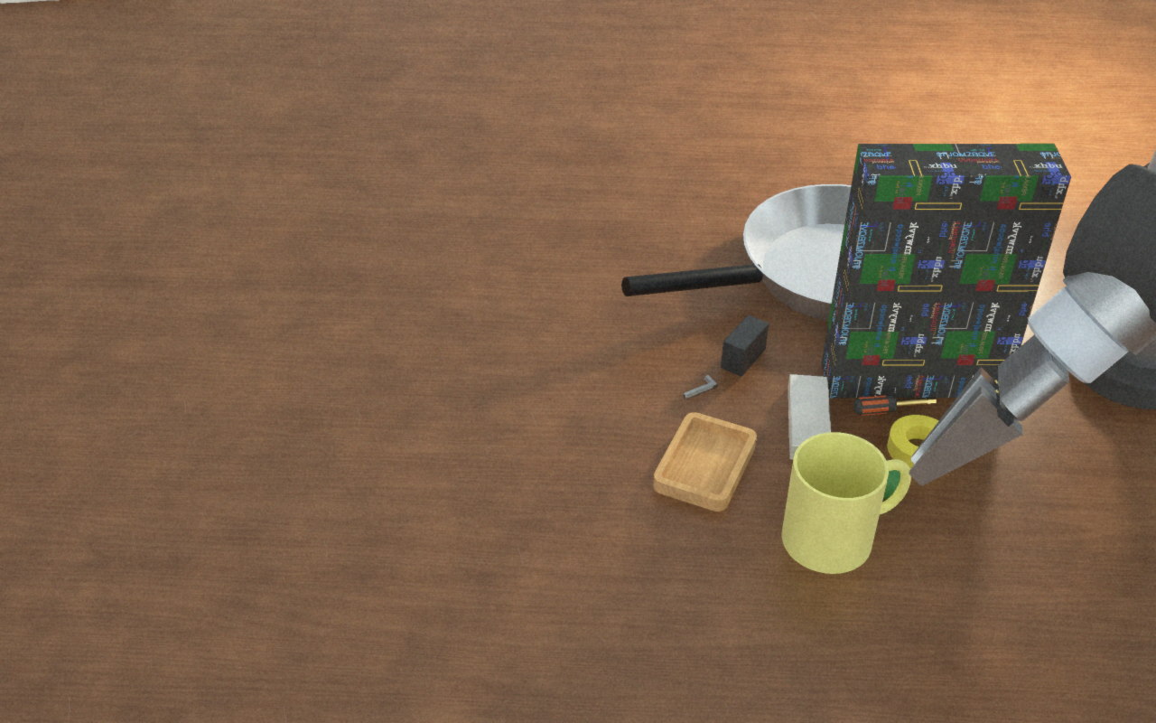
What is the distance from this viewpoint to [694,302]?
155.3 centimetres

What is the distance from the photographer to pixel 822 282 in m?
1.58

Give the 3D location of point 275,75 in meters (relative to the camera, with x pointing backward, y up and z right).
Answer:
(-1.942, 0.417, -0.442)

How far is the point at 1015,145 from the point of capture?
1.28 metres

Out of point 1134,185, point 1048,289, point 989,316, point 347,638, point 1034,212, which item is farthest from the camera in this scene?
point 1048,289

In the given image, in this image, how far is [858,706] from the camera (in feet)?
3.75

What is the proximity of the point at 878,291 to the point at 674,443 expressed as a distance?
25.6 cm

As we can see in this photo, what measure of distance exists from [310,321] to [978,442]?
777mm

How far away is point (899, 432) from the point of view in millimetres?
1366

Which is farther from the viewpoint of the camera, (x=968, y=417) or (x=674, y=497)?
(x=674, y=497)

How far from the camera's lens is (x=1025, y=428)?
1.40 m

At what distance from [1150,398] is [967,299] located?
0.24 m

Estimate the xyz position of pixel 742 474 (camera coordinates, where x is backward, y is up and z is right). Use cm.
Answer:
(-134.8, -11.4, 16.7)

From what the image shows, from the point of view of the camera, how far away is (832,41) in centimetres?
202.5

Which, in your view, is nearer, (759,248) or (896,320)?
(896,320)

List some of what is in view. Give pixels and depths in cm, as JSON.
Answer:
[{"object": "hex key", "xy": [701, 389], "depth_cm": 143.3}, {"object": "mug", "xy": [833, 521], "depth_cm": 120.4}]

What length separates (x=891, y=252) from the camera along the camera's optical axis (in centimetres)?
130.2

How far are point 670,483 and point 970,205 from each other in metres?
0.39
